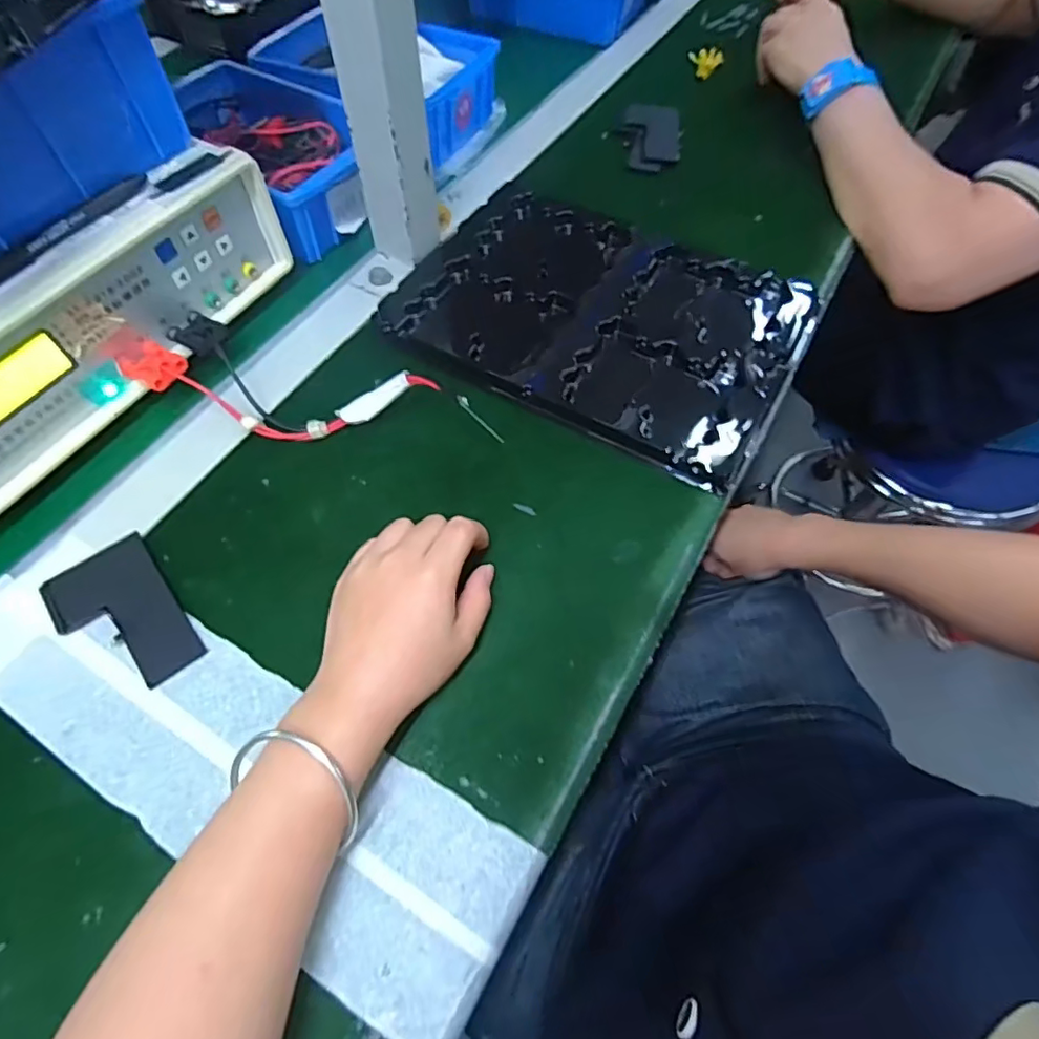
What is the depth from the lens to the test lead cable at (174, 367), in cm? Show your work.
Opposite edges: (109, 342), (439, 391)
True span across the line of sight: about 22.9 cm
Apparent span = sqrt((439 - 109)^2 + (391 - 342)^2) = 334 px
Focal length: about 600 px
Depth = focal length * true span / apparent span = 600 * 22.9 / 334 = 41.1 cm
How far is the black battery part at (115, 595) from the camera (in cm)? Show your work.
Opposite edges: (84, 560), (157, 686)
True span across the line of sight: about 8.4 cm
Apparent span = sqrt((157 - 84)^2 + (686 - 560)^2) = 146 px
Depth = focal length * true span / apparent span = 600 * 8.4 / 146 = 34.5 cm
